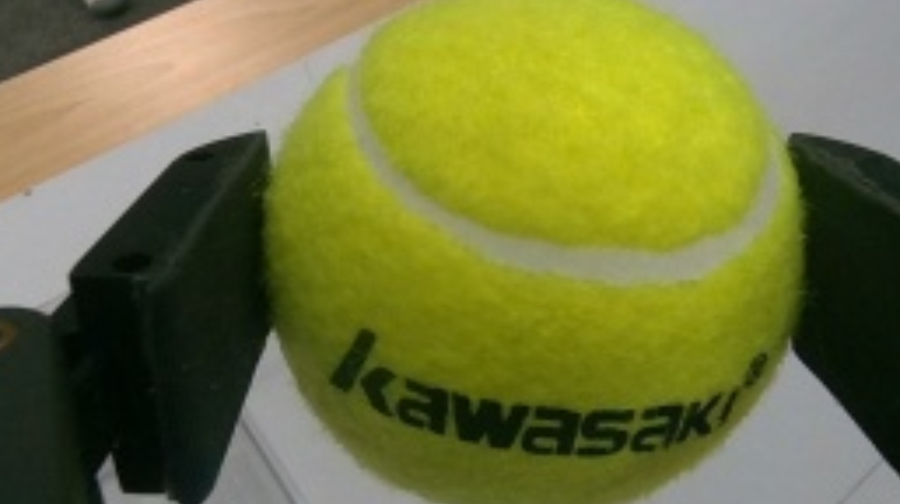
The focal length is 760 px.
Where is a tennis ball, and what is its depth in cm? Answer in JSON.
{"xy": [534, 204], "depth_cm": 8.1}
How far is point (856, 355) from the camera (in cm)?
9.4
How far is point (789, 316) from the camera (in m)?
0.097
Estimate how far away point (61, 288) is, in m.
0.299
